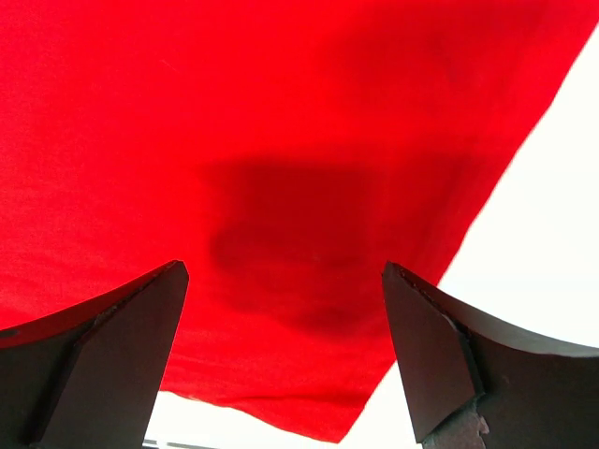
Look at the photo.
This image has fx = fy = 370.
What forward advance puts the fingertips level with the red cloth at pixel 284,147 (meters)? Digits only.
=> 0.032
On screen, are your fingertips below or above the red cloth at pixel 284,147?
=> below
